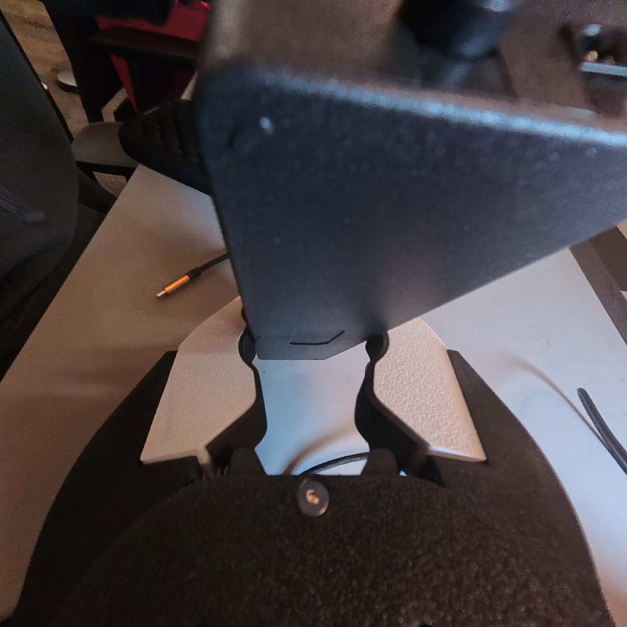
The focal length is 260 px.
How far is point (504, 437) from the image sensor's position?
0.06m

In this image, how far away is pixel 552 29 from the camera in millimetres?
33

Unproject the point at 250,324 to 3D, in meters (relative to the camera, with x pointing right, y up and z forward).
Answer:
(-0.021, -0.004, 0.088)

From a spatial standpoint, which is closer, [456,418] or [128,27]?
[456,418]

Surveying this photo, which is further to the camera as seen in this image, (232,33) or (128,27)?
(128,27)

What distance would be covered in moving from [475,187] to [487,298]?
0.999ft

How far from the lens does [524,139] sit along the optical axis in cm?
3.0

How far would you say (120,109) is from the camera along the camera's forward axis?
67.7 centimetres

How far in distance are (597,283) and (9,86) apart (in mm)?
608

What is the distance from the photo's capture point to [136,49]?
49.7 cm

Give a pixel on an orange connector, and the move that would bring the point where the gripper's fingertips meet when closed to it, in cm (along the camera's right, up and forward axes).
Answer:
[176, 286], offset (-11.1, 1.3, 7.0)

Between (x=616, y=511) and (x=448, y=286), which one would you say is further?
(x=616, y=511)

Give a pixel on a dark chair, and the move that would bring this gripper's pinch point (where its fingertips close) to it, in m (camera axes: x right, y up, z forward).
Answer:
[30,169], offset (-0.204, 0.096, 0.047)

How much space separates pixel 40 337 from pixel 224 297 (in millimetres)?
124

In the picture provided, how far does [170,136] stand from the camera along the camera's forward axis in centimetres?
28.1

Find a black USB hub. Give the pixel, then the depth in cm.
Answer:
(339, 220), 4.2 cm

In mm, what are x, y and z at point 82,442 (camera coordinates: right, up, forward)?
(-139, -78, 158)

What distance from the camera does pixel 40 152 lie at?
197mm

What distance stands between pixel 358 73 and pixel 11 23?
9.346 ft

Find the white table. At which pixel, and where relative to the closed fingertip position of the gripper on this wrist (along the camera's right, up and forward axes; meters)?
(102, 305), offset (-0.161, -0.002, 0.057)

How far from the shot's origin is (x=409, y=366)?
84 millimetres
